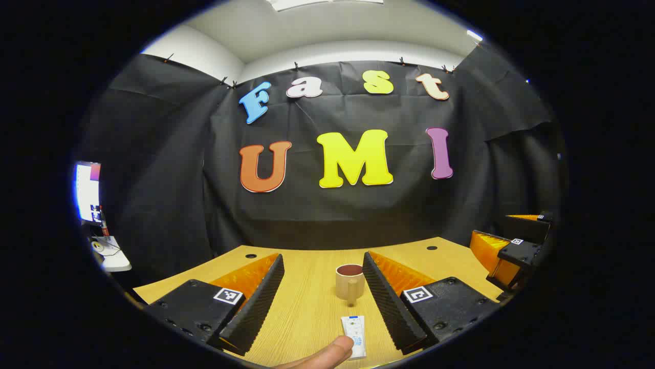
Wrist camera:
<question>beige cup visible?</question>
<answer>Yes</answer>
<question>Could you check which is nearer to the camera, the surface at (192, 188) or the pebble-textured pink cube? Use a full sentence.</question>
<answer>The camera can't see the pebble-textured pink cube from here.</answer>
